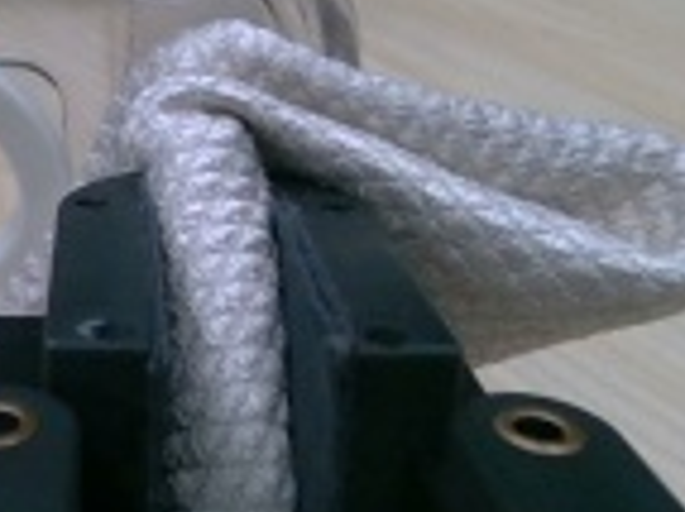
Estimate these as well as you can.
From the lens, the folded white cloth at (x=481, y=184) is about 10.5 cm away.
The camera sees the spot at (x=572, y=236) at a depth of 10.3 cm.
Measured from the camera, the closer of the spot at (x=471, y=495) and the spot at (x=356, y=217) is the spot at (x=471, y=495).
